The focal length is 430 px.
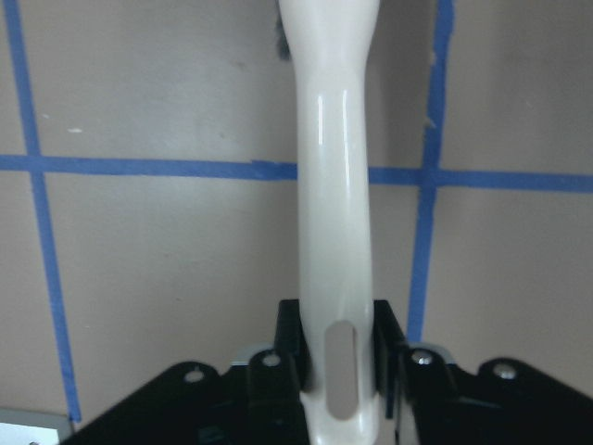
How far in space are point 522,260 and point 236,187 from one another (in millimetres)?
174

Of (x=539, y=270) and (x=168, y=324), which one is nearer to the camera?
(x=539, y=270)

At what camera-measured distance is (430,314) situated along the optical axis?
27.1 cm

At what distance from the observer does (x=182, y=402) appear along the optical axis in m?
0.096

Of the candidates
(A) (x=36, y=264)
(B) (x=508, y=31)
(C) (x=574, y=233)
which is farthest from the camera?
(A) (x=36, y=264)

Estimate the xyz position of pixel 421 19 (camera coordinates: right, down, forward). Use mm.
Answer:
(61, -105, 225)

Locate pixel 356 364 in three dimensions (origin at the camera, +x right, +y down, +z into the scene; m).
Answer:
(0.017, 0.046, 0.140)

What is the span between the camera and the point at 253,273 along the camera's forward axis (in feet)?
0.905

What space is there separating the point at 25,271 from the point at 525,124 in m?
0.326

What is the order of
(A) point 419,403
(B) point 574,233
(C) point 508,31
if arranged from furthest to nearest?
(B) point 574,233, (C) point 508,31, (A) point 419,403

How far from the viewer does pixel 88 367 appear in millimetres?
310

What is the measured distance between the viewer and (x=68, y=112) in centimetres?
25.9

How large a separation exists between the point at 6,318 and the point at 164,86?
8.02 inches

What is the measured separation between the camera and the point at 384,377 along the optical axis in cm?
12.9

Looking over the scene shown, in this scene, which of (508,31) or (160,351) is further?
(160,351)

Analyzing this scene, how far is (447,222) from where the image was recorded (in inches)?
9.98

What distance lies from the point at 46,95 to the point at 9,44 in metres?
0.034

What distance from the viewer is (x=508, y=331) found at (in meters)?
0.268

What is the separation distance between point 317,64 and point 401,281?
6.34 inches

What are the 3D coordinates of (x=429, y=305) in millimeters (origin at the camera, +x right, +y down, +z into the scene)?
(78, 52, 269)

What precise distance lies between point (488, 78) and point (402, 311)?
0.144 m

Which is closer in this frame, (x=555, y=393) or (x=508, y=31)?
(x=555, y=393)

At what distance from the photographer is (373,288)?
0.271m
